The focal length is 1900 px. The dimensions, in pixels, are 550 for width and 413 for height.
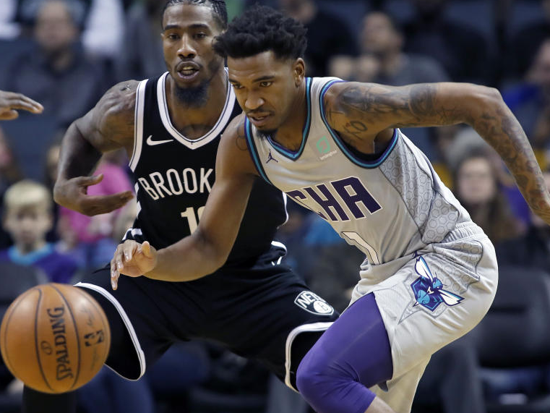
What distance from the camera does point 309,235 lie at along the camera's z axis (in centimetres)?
1369

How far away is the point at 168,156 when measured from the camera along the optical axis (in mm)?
8817

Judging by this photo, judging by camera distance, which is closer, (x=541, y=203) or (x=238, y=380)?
(x=541, y=203)

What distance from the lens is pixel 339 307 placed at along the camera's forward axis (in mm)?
12185

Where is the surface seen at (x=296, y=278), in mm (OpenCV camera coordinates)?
(107, 352, 9346)

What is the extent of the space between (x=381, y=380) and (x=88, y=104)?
28.6 ft

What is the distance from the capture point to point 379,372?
7.42m

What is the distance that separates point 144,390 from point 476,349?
2341 mm

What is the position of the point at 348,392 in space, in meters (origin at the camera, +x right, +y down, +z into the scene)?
(0.28, 0.70, 7.19)

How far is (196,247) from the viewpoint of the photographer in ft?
26.8

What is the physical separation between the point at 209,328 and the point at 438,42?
859 centimetres

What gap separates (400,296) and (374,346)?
29cm

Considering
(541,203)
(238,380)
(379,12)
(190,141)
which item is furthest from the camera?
(379,12)

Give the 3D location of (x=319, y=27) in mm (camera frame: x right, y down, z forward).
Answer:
(398, -1587, 16891)

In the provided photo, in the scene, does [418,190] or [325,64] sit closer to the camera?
[418,190]

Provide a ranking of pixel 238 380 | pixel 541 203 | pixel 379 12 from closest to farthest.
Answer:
pixel 541 203, pixel 238 380, pixel 379 12

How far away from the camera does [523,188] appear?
7.32 m

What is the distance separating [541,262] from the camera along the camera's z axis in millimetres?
13305

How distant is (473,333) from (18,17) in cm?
682

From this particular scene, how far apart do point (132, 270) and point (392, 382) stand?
1.23 meters

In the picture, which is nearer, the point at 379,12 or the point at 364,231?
the point at 364,231

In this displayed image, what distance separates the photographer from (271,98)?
7.48m

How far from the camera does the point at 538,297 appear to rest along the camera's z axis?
12.7m
